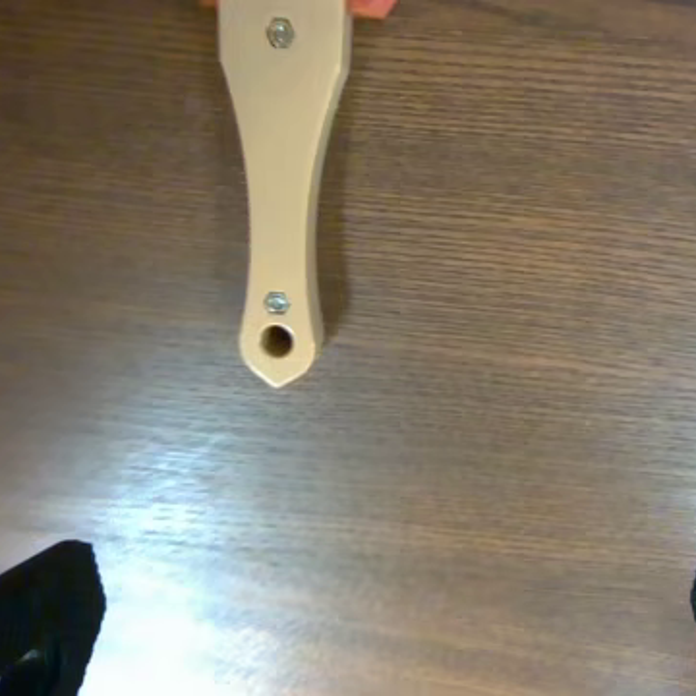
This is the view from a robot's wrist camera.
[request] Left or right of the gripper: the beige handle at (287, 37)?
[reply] left
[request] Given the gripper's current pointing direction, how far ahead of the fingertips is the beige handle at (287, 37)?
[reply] 11.4 centimeters
